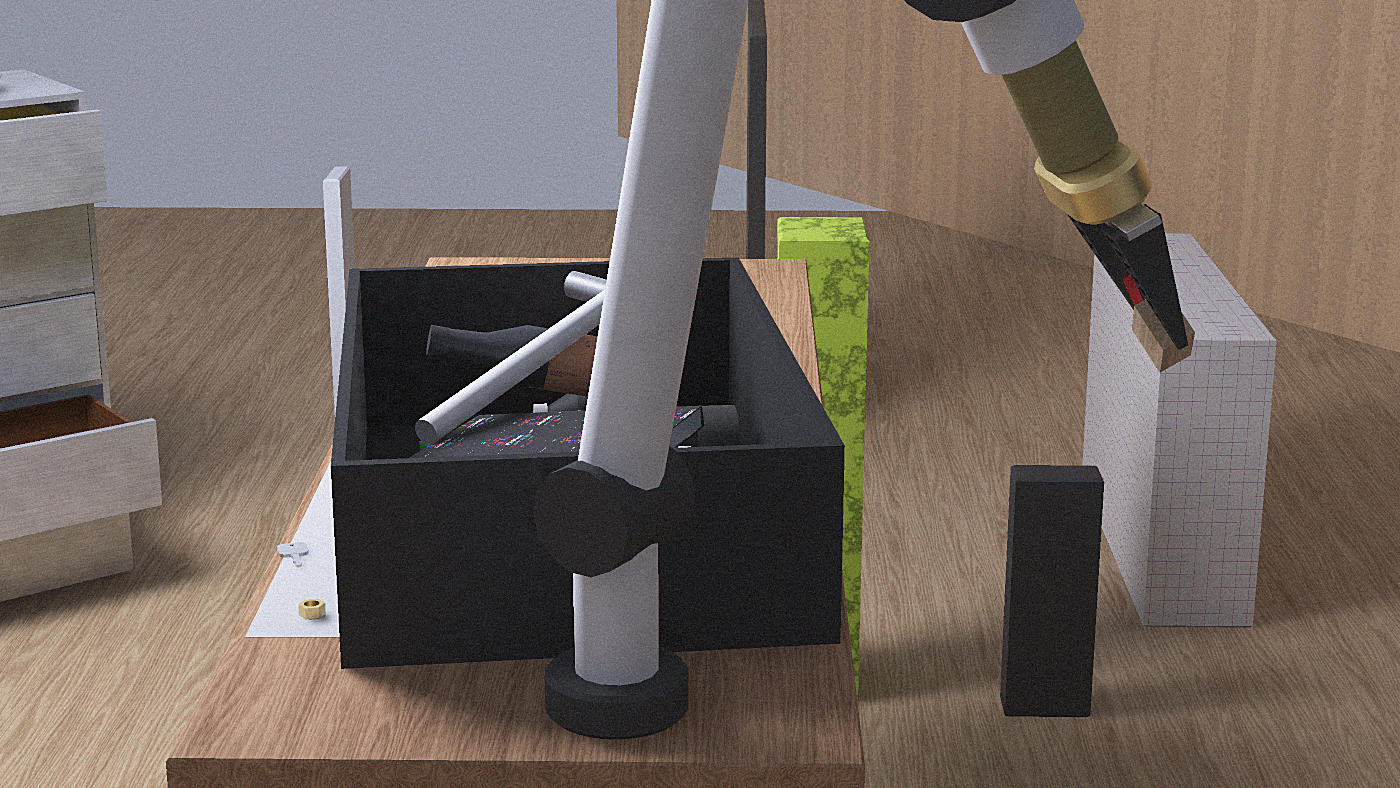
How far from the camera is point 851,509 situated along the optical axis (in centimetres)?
333.2

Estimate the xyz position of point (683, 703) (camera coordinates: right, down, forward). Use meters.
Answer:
(-0.012, 0.232, 1.683)

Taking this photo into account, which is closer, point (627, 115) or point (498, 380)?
point (498, 380)

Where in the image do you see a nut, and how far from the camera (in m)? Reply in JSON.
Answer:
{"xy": [312, 609], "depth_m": 1.864}

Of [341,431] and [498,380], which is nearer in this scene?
[341,431]

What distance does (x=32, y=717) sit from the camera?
3.38 meters

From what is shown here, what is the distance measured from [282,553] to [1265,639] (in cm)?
212.1

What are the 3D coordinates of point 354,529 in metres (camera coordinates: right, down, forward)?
(-0.267, 0.105, 1.741)

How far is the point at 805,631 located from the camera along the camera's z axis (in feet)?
5.95

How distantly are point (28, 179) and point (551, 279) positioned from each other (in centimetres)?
160.0

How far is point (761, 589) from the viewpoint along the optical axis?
179.9 centimetres

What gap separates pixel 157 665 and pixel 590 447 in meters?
2.13

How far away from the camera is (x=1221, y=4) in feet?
17.82

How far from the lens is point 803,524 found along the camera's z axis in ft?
5.86

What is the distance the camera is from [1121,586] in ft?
12.70

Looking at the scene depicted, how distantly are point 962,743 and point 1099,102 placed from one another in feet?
6.94

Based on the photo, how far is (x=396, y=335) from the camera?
2.31m

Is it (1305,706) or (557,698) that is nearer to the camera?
(557,698)
